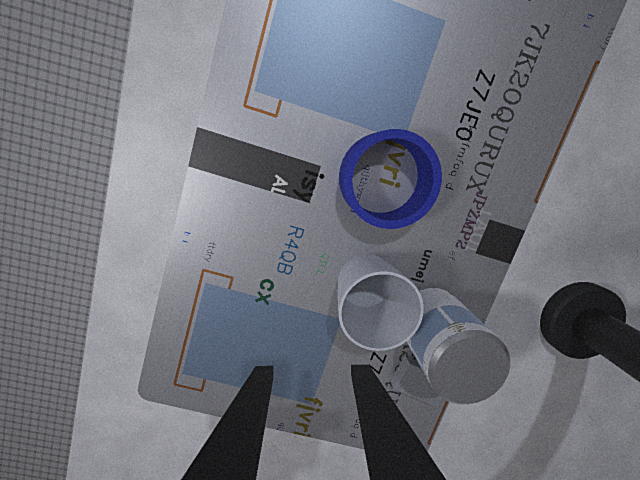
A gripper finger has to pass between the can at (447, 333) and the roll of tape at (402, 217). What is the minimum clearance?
approx. 8.9 cm

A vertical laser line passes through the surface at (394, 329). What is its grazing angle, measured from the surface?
approx. 4 deg

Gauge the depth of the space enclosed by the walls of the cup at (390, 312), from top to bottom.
approx. 7.9 cm

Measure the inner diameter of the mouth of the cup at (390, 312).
approx. 7.3 cm

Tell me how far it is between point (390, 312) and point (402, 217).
approx. 10.5 cm

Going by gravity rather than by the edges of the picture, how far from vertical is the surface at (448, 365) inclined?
approx. 90 deg

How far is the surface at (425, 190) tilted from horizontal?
approx. 89 deg

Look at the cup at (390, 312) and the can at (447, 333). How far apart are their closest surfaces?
approx. 1.2 cm

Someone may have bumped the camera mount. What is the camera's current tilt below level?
approx. 76 deg

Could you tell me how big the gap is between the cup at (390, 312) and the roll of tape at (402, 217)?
approx. 3.4 cm

